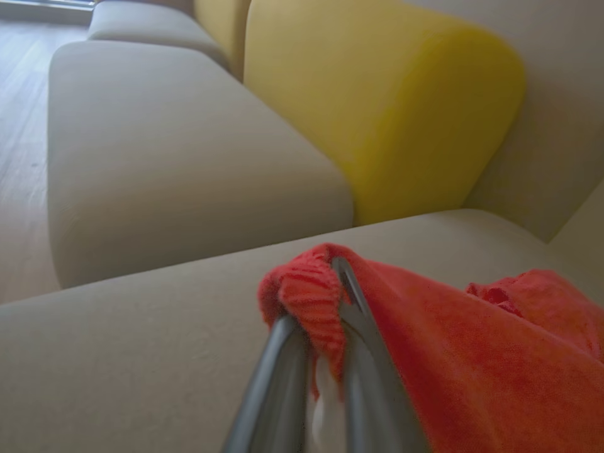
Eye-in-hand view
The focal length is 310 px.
[INFO] the point at column 2, row 144 z distance from camera: 42.2 inches
[INFO] the point at column 265, row 163 z distance from camera: 24.9 inches
[INFO] the point at column 7, row 151 z distance from camera: 41.4 inches
[INFO] the point at column 114, row 129 z distance from camera: 24.1 inches
[INFO] the point at column 160, row 150 z distance from camera: 23.1 inches
[INFO] the point at column 436, row 73 z distance from camera: 21.9 inches
[INFO] lens-to-point at column 375, row 236 distance: 19.1 inches
[INFO] spatial distance the point at column 7, row 151 to the point at column 2, row 144: 2.0 inches
